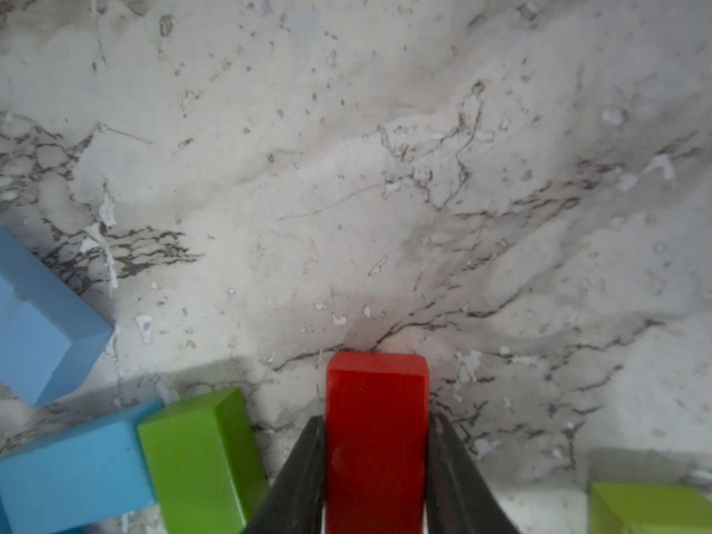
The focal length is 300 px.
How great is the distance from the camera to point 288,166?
102 mm

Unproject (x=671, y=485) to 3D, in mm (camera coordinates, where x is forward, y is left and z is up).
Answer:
(88, -97, -63)

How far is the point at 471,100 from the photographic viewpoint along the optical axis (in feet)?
0.300

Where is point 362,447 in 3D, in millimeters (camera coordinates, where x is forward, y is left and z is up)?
(86, -2, -48)

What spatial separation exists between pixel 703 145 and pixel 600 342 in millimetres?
61

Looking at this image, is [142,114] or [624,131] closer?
[624,131]

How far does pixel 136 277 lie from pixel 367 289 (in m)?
0.085

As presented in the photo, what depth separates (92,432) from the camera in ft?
0.338

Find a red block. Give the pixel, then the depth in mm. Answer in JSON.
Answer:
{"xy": [377, 438], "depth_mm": 85}

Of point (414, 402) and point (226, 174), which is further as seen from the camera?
point (226, 174)

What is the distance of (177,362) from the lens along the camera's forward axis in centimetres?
11.2

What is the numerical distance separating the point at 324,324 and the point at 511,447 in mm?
71

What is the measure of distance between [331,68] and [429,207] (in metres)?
0.053

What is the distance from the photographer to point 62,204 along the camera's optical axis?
0.116 metres

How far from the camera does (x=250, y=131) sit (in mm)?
103

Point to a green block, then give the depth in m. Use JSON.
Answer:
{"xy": [204, 458], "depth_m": 0.095}

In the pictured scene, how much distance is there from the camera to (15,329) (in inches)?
4.08

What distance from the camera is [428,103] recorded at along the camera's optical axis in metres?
0.093
